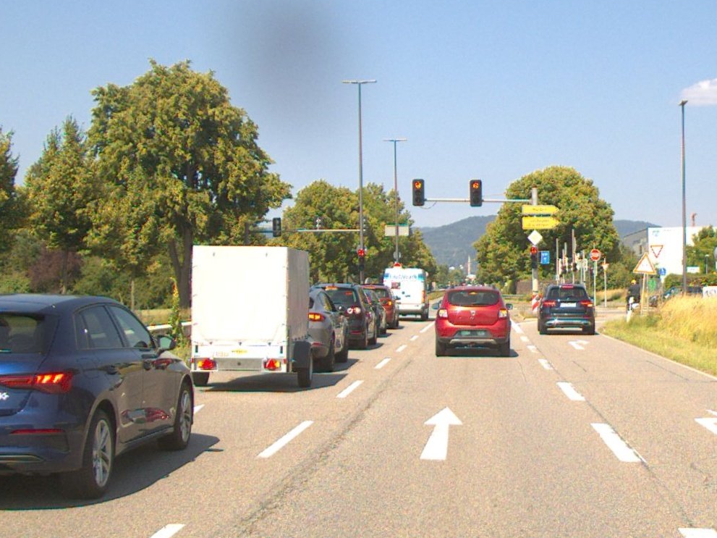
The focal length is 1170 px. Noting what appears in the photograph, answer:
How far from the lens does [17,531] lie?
7.72m

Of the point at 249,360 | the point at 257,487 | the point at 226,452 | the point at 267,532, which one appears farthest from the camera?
the point at 249,360

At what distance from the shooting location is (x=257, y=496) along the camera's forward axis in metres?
8.77

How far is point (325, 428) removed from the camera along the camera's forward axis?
13.1 metres

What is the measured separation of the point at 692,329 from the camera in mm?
35936

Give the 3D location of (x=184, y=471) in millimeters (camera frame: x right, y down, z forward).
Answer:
(-1449, 1622, 10063)

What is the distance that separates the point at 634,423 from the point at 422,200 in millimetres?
51060

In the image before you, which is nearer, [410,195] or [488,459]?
[488,459]

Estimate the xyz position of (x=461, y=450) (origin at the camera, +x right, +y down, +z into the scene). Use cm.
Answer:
(97, 163, 1094)

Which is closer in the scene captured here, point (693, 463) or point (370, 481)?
point (370, 481)

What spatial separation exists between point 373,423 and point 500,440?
86.1 inches

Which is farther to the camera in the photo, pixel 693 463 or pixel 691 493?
pixel 693 463

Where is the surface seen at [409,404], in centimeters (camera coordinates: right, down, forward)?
(67, 173, 1568)

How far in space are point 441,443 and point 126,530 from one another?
458 centimetres

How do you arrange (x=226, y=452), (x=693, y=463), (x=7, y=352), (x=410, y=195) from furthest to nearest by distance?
(x=410, y=195)
(x=226, y=452)
(x=693, y=463)
(x=7, y=352)

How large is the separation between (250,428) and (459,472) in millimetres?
3973

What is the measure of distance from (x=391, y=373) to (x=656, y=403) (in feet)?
21.9

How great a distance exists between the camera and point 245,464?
10.3 m

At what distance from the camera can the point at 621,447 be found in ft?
36.7

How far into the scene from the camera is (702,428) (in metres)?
12.5

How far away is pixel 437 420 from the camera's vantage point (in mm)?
13702

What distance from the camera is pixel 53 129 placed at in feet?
204

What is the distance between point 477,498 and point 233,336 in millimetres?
9415
